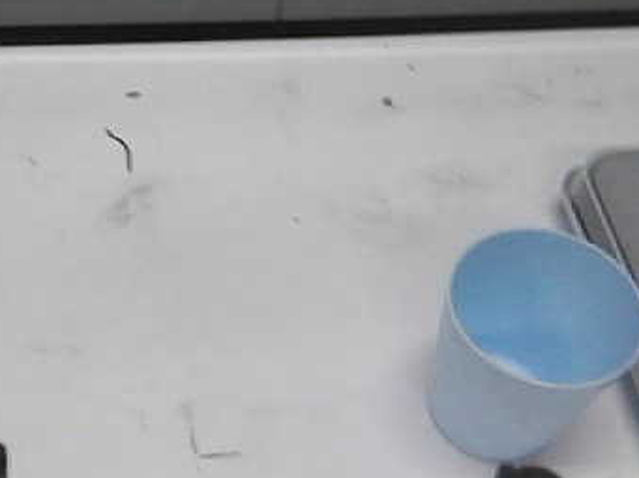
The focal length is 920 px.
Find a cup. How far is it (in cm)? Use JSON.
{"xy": [544, 325], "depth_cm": 40.4}
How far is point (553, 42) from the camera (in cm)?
57.6
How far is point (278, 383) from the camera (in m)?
0.417
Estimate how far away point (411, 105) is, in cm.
53.3
